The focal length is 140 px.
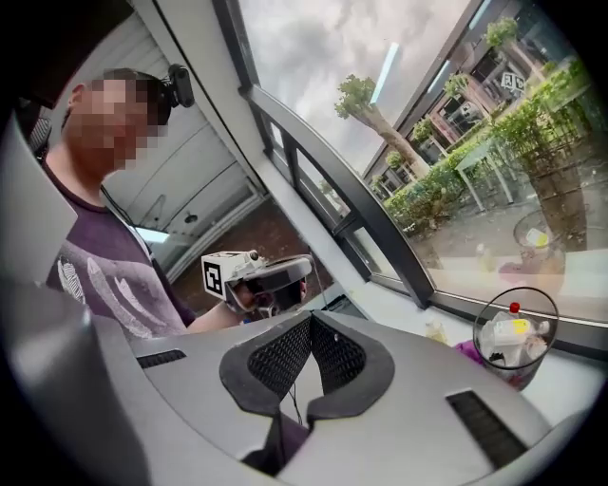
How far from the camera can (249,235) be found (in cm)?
224.5

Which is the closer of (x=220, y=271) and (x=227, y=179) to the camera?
(x=220, y=271)

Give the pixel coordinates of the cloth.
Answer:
(467, 350)

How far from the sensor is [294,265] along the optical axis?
193 millimetres

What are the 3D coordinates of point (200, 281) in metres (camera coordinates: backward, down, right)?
(-2.164, 0.714, -1.888)

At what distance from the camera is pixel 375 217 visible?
0.638 m

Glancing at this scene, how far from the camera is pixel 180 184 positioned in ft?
4.251

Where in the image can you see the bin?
(514, 340)

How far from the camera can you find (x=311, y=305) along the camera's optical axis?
2.191m

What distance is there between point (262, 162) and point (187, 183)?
953 millimetres

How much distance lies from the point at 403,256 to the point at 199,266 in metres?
2.860

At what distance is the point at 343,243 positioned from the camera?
1.403 m

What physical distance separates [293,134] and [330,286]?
6.695 feet

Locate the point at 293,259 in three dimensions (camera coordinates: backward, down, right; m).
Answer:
(-0.205, 0.026, -0.020)

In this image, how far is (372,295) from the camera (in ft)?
3.600

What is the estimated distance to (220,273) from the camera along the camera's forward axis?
206 millimetres

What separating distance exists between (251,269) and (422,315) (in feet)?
2.745

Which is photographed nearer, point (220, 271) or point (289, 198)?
point (220, 271)

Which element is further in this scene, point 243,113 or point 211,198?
point 211,198
